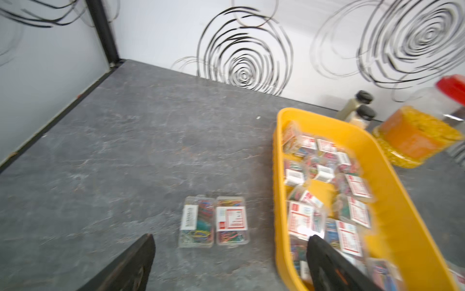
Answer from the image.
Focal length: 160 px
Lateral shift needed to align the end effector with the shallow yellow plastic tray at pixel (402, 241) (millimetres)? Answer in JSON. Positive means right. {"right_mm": 298}
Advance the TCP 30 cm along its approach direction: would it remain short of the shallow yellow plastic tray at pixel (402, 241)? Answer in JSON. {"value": false}
